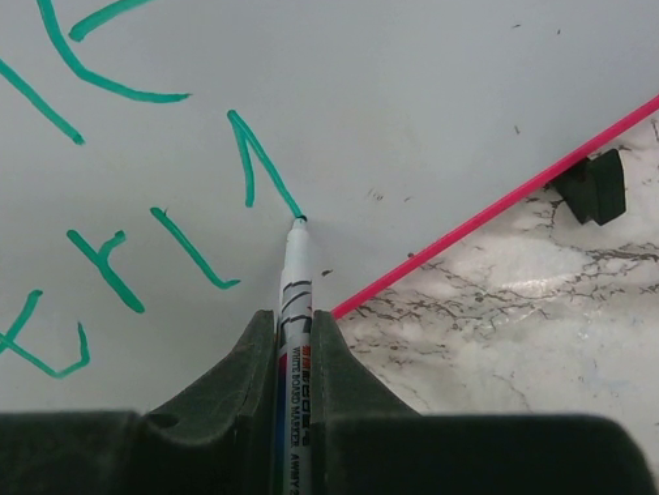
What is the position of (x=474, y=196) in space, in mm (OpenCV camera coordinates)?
(58, -20, 207)

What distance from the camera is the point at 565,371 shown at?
0.750ft

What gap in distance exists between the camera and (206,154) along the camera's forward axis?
163 mm

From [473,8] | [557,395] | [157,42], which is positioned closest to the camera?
[157,42]

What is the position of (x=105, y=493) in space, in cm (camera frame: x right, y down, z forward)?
(-1.5, 1.7, 3.4)

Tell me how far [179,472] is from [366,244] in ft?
0.527

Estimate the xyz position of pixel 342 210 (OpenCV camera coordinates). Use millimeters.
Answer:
(5, -13, 191)

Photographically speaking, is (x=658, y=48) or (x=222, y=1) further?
(x=658, y=48)

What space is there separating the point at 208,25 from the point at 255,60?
1.6 cm

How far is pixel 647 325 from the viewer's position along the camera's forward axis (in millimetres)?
227

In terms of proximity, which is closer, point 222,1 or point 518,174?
point 222,1

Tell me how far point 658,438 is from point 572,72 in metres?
0.160

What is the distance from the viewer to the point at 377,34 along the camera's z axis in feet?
0.523

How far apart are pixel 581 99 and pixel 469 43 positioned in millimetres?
59

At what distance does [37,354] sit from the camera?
0.182 m

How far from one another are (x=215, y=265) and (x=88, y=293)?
0.147 feet

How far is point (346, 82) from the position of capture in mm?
165

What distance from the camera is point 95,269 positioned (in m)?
0.172

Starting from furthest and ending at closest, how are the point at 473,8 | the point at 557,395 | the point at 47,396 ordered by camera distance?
the point at 557,395, the point at 47,396, the point at 473,8

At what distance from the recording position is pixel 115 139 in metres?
0.151

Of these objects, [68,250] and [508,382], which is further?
[508,382]

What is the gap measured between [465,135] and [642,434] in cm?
15.4

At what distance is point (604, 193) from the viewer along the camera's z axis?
20.6 centimetres
